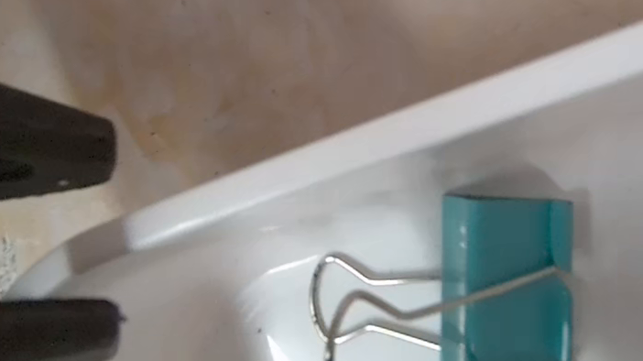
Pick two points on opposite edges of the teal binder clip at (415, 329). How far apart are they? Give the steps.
Actual size: about 5.9 cm
Opposite edges: (316, 329), (571, 330)
Size in pixels = sqrt((571 - 316)^2 + (330 - 329)^2) = 255 px
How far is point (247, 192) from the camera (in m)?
0.091
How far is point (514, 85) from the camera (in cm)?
8.2
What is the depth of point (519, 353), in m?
0.129
